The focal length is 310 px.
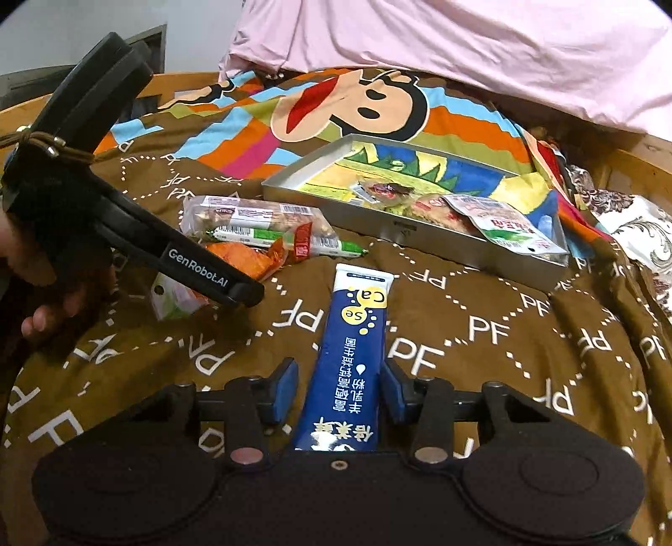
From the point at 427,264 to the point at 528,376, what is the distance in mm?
145

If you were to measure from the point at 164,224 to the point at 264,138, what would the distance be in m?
0.450

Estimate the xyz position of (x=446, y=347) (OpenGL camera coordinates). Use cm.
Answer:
(6.7, -3.6, -18.7)

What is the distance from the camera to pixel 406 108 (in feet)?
1.843

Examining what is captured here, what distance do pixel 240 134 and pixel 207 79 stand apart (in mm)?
469

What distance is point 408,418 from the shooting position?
92 mm

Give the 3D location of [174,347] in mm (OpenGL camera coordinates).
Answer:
(-98, -34, -165)

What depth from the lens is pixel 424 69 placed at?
0.603 meters

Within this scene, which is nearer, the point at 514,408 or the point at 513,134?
the point at 514,408

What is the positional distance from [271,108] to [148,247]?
1.676ft

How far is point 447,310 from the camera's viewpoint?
225 millimetres

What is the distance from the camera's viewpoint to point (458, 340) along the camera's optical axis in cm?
19.4

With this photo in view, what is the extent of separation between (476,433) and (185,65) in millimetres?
1633

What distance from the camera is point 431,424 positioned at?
0.224 ft

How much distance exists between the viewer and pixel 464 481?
4.6 cm

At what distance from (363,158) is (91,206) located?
18.63 inches

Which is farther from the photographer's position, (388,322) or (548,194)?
(548,194)

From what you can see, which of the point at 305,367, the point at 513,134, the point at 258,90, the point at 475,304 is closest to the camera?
the point at 305,367

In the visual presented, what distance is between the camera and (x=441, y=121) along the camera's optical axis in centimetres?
53.3

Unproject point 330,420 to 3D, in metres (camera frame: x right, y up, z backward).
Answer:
(-0.004, -0.054, -0.121)

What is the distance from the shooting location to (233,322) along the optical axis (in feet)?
0.629

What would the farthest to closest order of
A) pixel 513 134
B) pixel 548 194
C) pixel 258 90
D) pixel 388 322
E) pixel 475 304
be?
pixel 258 90
pixel 513 134
pixel 548 194
pixel 475 304
pixel 388 322

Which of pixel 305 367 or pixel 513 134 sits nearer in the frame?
pixel 305 367
